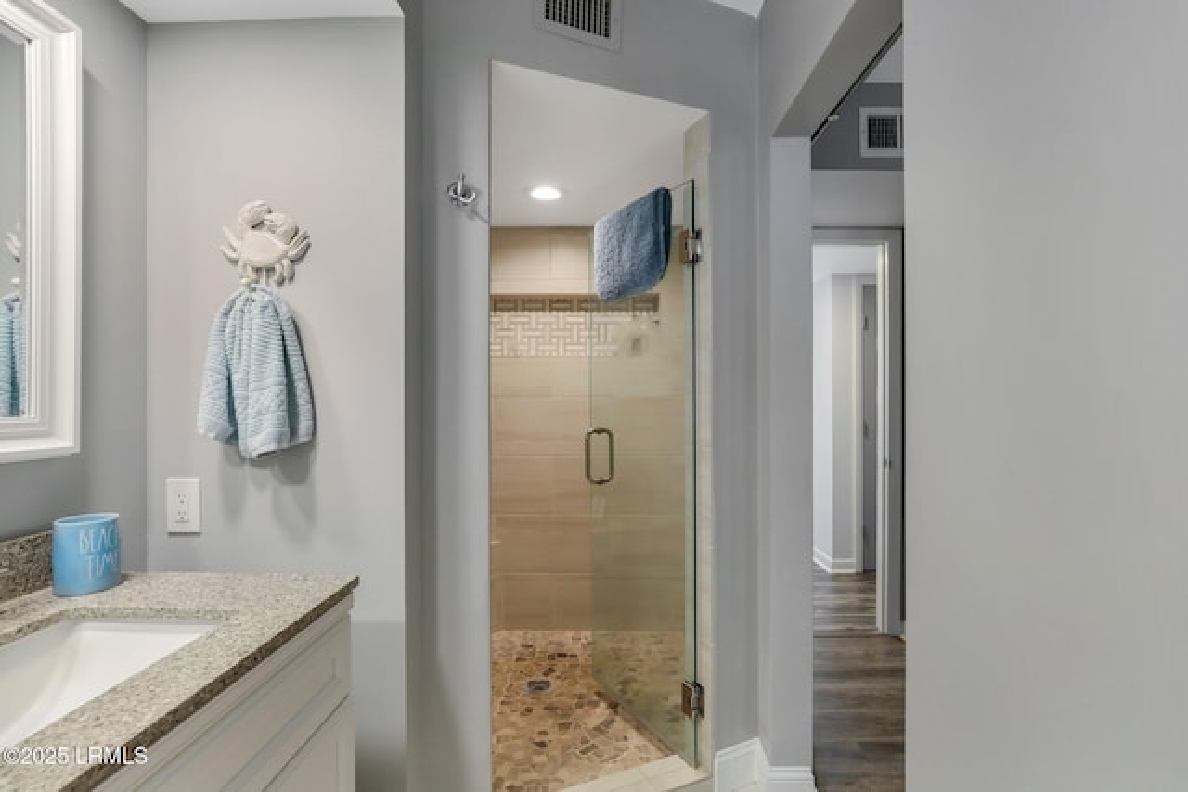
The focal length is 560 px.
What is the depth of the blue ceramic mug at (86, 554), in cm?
106.2
